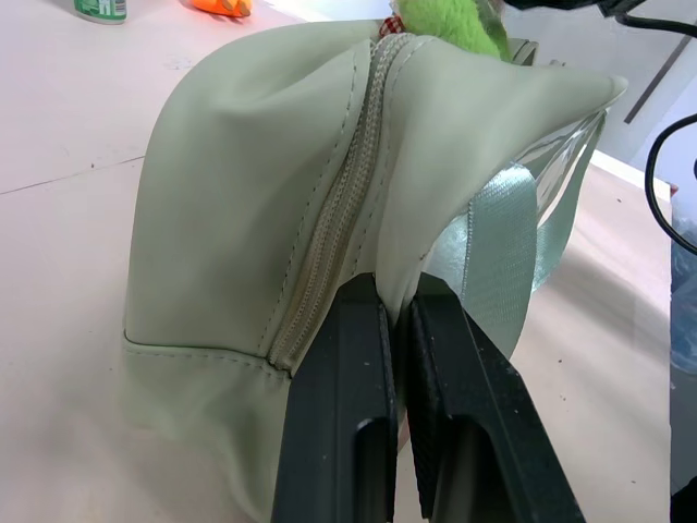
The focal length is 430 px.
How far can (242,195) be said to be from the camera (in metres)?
0.10

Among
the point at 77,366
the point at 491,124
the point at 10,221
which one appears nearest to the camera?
the point at 491,124

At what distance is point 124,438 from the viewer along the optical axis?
15.6 centimetres

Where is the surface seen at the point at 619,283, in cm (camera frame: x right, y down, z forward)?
(23.6, 2.0, 37.5)

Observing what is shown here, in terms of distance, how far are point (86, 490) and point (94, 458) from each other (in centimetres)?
1.1

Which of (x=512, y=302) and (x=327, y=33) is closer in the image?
(x=327, y=33)

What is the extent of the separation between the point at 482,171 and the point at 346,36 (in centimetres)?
5.5

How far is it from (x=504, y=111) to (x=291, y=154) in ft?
0.16

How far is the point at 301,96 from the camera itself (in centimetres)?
9.6

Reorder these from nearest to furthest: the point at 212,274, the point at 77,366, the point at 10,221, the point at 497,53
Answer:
the point at 212,274 → the point at 497,53 → the point at 77,366 → the point at 10,221

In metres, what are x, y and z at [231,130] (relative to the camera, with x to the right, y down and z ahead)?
(-0.028, -0.031, 0.101)

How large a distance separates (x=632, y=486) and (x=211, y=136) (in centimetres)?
25.0

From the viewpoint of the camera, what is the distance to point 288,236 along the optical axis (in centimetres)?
10.6

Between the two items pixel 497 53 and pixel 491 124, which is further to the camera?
pixel 497 53

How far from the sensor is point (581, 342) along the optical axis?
0.956ft

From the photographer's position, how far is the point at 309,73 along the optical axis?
0.10m

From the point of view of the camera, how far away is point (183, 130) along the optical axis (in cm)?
10.6

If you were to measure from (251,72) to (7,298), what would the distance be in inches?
6.47

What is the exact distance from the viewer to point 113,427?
0.517ft

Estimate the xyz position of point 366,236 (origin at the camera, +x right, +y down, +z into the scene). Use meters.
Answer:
(0.004, -0.006, 0.099)

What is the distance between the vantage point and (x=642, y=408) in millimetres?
259

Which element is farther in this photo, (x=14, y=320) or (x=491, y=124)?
(x=14, y=320)
